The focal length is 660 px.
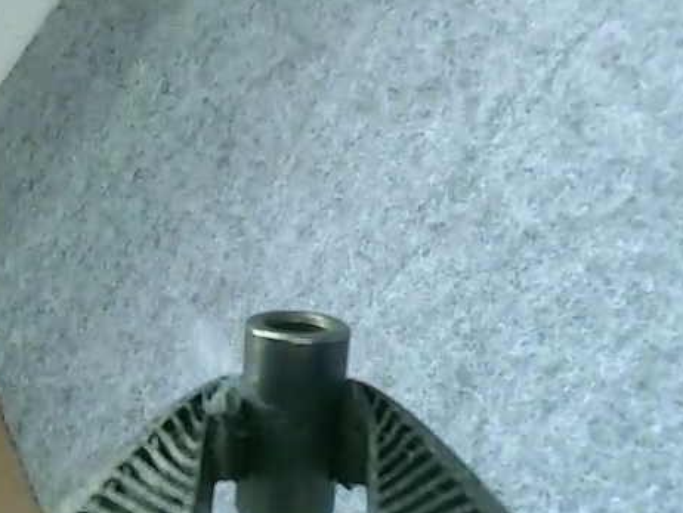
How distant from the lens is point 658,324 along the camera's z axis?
0.166 meters

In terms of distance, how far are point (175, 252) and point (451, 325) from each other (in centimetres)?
12.4

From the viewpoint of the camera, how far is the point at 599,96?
19.5 centimetres

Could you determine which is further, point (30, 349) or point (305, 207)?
point (30, 349)

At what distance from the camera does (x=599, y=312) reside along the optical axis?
0.174 m

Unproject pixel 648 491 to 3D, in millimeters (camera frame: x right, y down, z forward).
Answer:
(70, 54, 154)

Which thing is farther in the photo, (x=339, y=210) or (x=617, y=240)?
(x=339, y=210)

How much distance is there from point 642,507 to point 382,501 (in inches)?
3.58

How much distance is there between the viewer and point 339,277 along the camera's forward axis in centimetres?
21.9

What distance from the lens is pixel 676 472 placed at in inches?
6.02

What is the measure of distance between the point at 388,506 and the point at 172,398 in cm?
16.1

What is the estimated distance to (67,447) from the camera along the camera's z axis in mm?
257

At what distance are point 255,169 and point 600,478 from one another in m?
0.162

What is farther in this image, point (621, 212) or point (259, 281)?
point (259, 281)

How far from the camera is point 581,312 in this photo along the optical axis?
17.6cm

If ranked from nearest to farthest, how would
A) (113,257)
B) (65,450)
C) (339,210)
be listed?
(339,210) < (65,450) < (113,257)

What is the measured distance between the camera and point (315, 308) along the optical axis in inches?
8.62

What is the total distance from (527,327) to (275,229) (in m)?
0.099

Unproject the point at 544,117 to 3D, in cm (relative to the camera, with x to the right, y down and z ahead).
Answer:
(6.1, -4.1, 20.1)

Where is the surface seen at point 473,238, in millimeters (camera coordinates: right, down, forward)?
(39, -5, 199)

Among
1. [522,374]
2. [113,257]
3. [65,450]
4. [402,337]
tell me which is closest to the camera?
[522,374]

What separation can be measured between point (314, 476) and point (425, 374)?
83 mm

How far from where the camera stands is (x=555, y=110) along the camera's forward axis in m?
0.200
